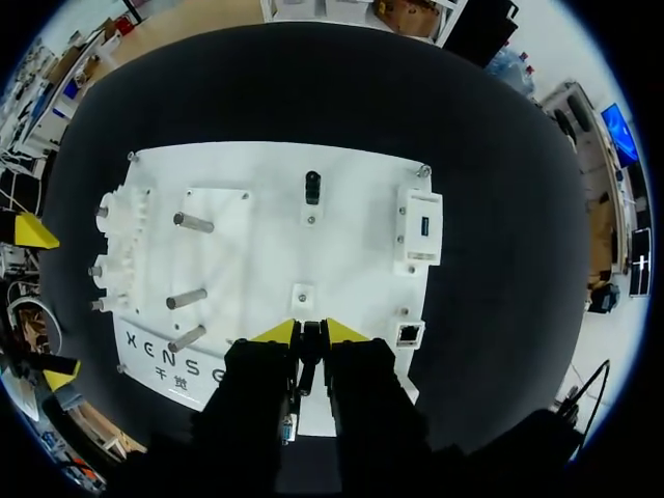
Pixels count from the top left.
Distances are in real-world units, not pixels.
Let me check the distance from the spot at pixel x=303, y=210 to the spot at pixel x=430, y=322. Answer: about 13.4cm
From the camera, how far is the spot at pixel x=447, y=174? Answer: about 16.4cm
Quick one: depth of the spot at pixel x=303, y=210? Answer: about 15.4cm
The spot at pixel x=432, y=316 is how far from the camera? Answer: about 15.6cm
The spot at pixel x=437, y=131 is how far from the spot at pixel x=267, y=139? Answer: about 15.6cm
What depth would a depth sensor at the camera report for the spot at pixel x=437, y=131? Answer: about 16.7cm
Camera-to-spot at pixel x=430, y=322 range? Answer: about 15.5cm
